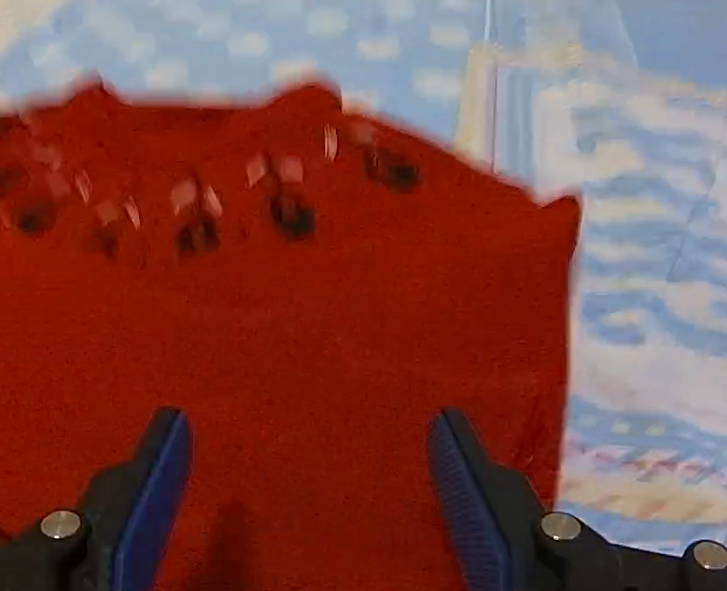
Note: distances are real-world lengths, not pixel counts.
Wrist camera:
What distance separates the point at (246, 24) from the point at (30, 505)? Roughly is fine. 0.35 metres.
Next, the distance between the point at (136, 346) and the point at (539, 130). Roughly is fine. 0.24 metres.
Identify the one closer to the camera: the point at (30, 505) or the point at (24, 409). The point at (30, 505).
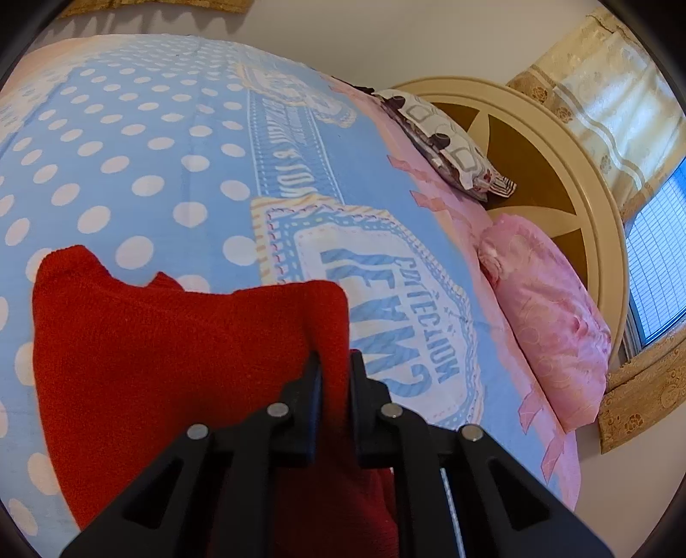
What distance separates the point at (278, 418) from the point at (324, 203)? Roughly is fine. 0.28 metres.
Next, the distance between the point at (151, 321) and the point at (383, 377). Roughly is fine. 0.20 metres.
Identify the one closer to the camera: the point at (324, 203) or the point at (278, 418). The point at (278, 418).
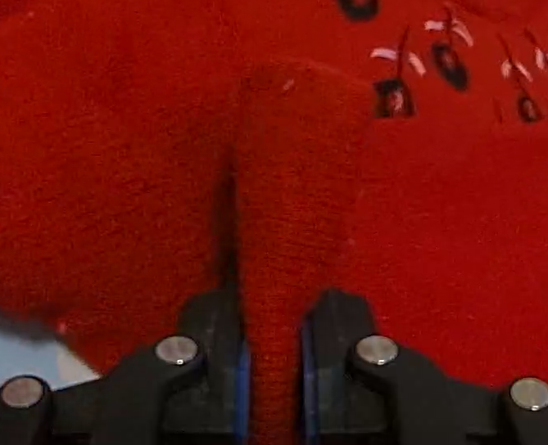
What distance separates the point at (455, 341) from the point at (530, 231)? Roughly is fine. 0.06 metres.
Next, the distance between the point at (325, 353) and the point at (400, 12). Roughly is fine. 0.16 metres.
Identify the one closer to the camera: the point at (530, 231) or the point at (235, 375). The point at (235, 375).
